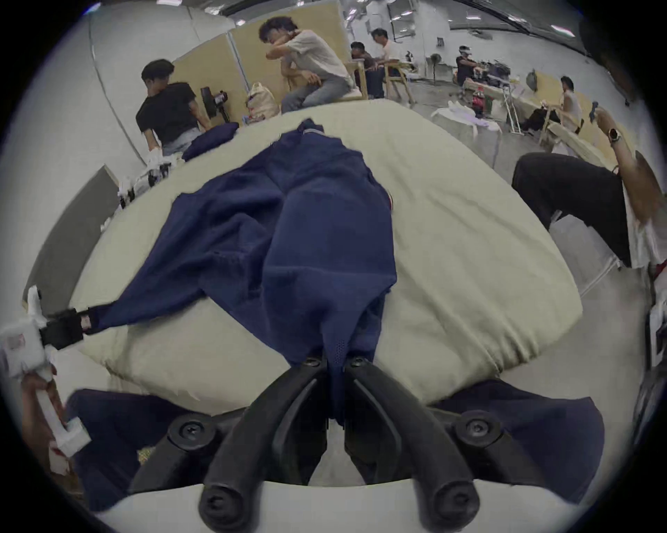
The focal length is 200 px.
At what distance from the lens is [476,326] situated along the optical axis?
0.16m

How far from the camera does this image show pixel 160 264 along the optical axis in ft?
0.78

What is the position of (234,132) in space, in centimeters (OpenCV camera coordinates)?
(-48.9, -66.4, 75.2)

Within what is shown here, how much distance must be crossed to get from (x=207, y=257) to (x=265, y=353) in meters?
0.15

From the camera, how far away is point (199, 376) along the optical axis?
179 mm

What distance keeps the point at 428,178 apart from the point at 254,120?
1.74 m

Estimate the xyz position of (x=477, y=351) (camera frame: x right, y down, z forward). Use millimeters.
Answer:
(144, 84, 151)

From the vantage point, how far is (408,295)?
19.7 centimetres

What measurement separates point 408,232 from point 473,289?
108 mm

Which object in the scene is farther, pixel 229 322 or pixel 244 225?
pixel 244 225

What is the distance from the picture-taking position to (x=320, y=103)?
98.4 centimetres

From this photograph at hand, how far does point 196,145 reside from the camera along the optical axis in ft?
2.32

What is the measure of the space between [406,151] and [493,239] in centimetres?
26.7

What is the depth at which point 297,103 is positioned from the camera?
3.317ft

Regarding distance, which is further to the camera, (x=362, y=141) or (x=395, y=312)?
(x=362, y=141)

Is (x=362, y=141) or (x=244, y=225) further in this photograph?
(x=362, y=141)

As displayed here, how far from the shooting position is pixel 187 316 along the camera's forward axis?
21.6 cm
